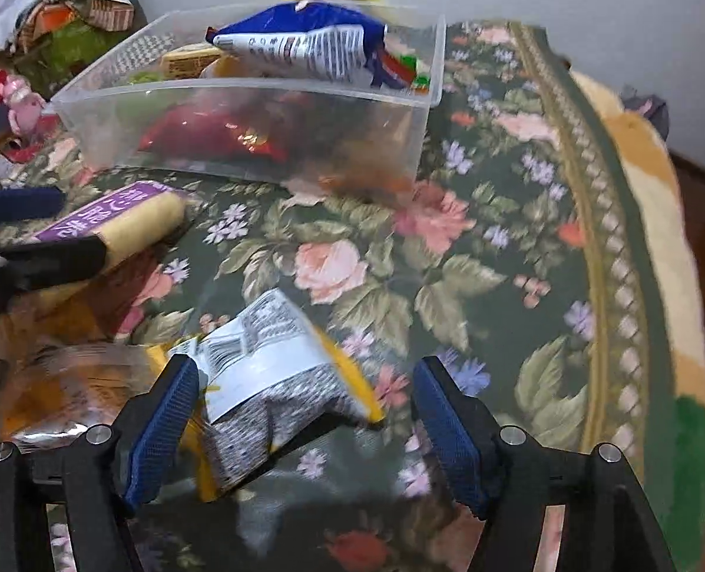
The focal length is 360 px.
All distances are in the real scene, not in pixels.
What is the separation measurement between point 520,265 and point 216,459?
0.16 meters

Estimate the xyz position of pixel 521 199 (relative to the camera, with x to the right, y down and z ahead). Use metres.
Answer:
(0.103, -0.050, 0.199)

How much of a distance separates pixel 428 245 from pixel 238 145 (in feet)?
0.38

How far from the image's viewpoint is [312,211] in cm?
18.9

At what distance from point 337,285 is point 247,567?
12.2cm

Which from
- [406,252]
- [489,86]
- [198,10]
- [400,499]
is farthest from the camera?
[489,86]

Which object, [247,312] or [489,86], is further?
[489,86]

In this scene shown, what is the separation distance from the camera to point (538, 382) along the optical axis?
0.14 m

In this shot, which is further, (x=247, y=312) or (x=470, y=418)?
(x=247, y=312)

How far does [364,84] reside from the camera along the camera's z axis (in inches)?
5.46

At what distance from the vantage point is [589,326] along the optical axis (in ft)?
0.49

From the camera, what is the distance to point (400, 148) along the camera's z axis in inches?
6.42

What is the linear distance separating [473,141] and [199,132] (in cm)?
18.1

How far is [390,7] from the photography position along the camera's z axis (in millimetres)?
217

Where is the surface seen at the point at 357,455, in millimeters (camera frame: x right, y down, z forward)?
(3, 63, 125)

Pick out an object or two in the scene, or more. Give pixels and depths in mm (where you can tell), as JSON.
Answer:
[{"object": "floral bedspread", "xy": [479, 259], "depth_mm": 171}, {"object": "silver-and-yellow snack packet", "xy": [273, 383], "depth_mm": 109}, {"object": "blue chip bag", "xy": [303, 42], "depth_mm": 133}, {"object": "clear plastic bin", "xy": [250, 89]}]

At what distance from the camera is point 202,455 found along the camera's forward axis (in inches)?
4.28

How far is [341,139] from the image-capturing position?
16.7 centimetres
